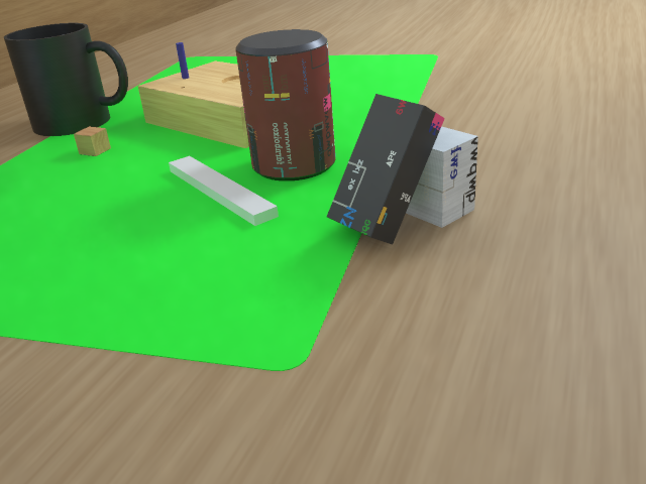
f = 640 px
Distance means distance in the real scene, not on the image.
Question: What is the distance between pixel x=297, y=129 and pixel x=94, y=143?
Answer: ~8.9 inches.

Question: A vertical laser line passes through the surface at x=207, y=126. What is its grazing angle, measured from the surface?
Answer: ~0°.

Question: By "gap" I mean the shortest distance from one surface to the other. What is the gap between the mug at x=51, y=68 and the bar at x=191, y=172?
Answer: ~6.5 inches.

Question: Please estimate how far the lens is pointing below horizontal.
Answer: ~30°.

